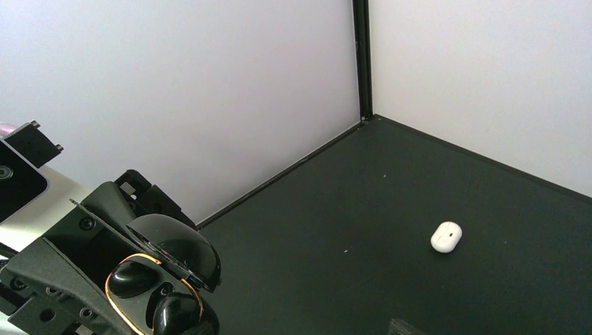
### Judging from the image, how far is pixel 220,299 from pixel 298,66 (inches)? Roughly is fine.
approximately 22 in

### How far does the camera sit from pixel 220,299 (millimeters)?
approximately 556 mm

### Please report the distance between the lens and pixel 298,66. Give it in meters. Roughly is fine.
approximately 0.77 m

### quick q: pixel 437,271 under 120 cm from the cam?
yes

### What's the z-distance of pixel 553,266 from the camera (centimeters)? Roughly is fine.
approximately 48 cm

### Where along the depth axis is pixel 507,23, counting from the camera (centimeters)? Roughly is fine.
approximately 54 cm

